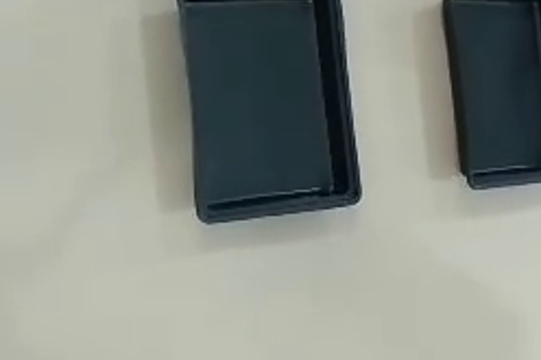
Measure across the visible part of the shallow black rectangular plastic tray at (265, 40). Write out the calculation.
Actual span ~ 12.9 cm
Edges: (190, 101), (347, 88)
Apparent span = sqrt((347 - 190)**2 + (101 - 88)**2) = 158 px
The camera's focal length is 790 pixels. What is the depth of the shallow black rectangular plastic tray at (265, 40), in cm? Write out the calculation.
Distance = focal length * actual span / apparent span = 790 * 12.9 / 158 = 64.5 cm
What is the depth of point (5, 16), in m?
0.570
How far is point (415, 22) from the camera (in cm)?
69.4
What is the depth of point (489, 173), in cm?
69.5
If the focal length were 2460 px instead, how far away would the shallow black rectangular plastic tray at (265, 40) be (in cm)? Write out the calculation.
Distance = focal length * actual span / apparent span = 2460 * 12.9 / 158 = 200.8 cm
